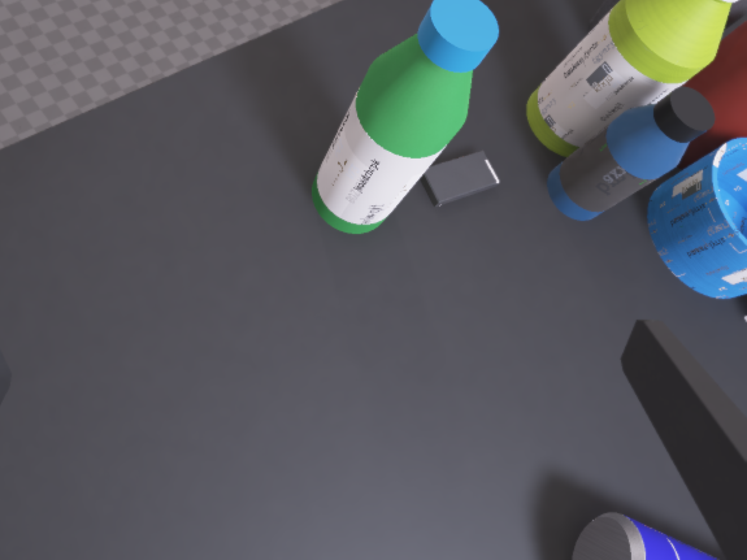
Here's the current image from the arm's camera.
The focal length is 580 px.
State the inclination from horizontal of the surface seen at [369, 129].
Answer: ~90°.
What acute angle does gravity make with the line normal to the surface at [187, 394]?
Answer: ~0°.
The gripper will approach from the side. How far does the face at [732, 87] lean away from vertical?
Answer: ~0°.
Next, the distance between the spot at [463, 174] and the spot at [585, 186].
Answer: ~0.081 metres.
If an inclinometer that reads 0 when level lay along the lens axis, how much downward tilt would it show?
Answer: ~63°.
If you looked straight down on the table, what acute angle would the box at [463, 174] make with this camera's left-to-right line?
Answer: ~26°.
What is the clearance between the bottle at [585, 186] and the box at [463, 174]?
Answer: ~0.043 metres.
